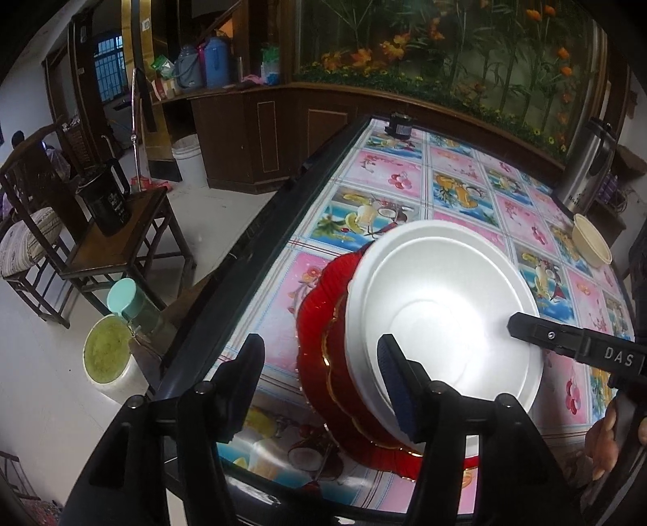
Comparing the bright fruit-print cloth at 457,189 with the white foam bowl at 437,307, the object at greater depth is the bright fruit-print cloth.
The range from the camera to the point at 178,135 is 56 inches.
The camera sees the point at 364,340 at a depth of 4 inches.
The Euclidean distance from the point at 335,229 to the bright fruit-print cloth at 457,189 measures 10 inches.
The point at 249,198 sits 59 inches from the camera.
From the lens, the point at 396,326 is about 6 inches away.
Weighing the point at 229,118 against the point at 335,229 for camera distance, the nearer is the point at 335,229.
